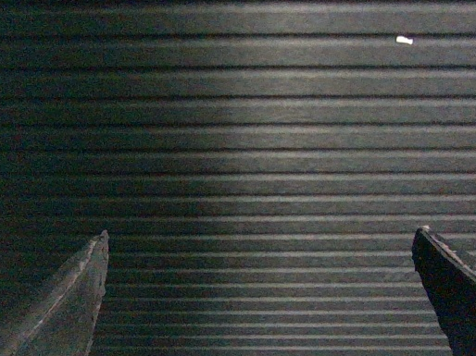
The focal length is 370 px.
[request] How far laterally do the gripper fingers have to travel to be aligned with the slats at (224, 116)?
[reply] 0.4 in to the left.
[request] What distance along the pointing axis separates the jaws from the slats at (224, 116)?
[reply] 7.8 in.
